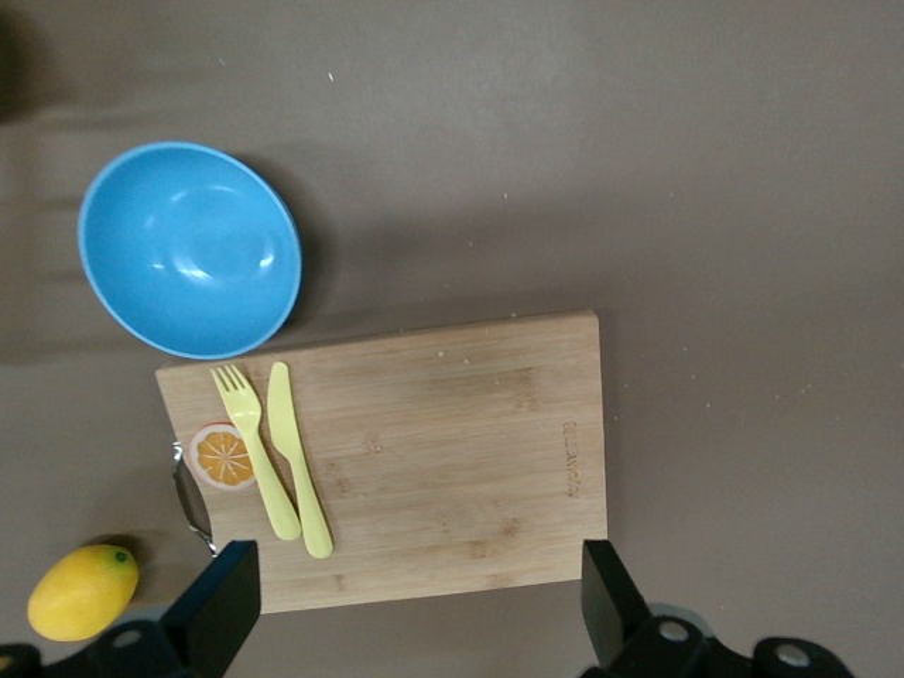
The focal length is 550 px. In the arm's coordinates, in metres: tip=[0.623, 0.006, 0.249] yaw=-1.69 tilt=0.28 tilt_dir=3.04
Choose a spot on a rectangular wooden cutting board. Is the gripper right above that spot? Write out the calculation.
Rectangular wooden cutting board: at (454, 438)
Spot straight below the gripper: (440, 303)
Error right in the picture ≈ 0.009 m
Error up in the picture ≈ -0.105 m
Picture right, in the arm's axes = (cos(yaw), sin(yaw)) = (cos(-1.69), sin(-1.69)) = (-0.119, -0.993)
Picture up, in the arm's axes = (-sin(yaw), cos(yaw)) = (0.993, -0.119)
Move = error right × picture right + error up × picture up = 0.009 × (-0.119, -0.993) + (-0.105) × (0.993, -0.119) = (-0.105, 0.004) m
New position = tip + move = (0.623, 0.006) + (-0.105, 0.004) = (0.518, 0.010) m
Length of the move = √((-0.105)² + 0.004²) = 0.105 m
Lined up (within 0.02 m)? 0.105 ≥ 0.02, so no
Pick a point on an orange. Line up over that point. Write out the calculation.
Orange: at (218, 455)
Spot straight below the gripper: (440, 303)
Error right in the picture ≈ -0.176 m
Error up in the picture ≈ -0.113 m
Picture right, in the arm's axes = (cos(yaw), sin(yaw)) = (cos(-1.69), sin(-1.69)) = (-0.119, -0.993)
Picture up, in the arm's axes = (-sin(yaw), cos(yaw)) = (0.993, -0.119)
Move = error right × picture right + error up × picture up = -0.176 × (-0.119, -0.993) + (-0.113) × (0.993, -0.119) = (-0.091, 0.188) m
New position = tip + move = (0.623, 0.006) + (-0.091, 0.188) = (0.532, 0.194) m
Length of the move = √((-0.091)² + 0.188²) = 0.209 m
Lined up already (within 0.02 m)? 0.209 ≥ 0.02, so no
